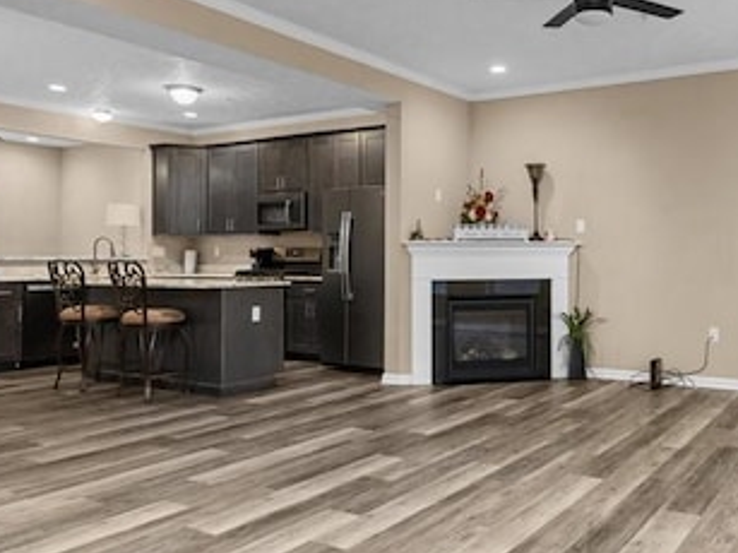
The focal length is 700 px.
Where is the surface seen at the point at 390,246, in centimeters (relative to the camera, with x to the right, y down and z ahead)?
(23, -27, 621)

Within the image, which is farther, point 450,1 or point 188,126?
point 188,126

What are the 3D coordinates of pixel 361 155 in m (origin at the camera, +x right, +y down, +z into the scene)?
(-0.03, -1.27, 7.36)

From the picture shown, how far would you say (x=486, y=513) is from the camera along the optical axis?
9.68ft

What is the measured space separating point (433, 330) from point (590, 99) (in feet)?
8.18

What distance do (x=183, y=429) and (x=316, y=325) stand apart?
2.79 metres

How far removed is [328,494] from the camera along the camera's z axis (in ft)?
10.9

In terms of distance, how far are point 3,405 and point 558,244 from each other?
4.44m

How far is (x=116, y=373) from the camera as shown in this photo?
21.9 feet

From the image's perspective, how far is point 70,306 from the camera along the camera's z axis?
6.87m

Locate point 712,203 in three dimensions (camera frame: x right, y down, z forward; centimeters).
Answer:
(281, -60, 528)

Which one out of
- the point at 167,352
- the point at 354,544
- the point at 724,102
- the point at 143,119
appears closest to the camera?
the point at 354,544

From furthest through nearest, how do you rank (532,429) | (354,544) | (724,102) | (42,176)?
(42,176)
(724,102)
(532,429)
(354,544)

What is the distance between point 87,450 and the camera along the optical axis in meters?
4.31

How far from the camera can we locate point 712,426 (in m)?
4.13

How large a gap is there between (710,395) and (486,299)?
2011mm

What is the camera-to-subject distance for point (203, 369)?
19.5 ft

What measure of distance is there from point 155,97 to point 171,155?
1669 millimetres

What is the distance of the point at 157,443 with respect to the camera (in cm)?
441

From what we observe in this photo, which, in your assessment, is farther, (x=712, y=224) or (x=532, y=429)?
(x=712, y=224)

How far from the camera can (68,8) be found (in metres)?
4.03

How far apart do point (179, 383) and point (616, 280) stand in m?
3.73
